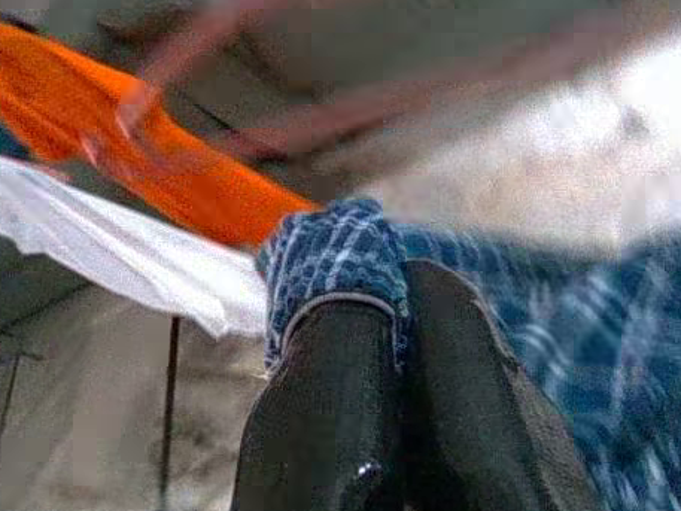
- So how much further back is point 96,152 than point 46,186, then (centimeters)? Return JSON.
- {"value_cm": 11.4}
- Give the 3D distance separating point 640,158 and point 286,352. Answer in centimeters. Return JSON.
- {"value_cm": 92.6}
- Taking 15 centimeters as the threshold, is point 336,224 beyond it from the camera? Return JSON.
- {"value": false}
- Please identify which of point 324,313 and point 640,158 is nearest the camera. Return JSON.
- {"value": "point 324,313"}
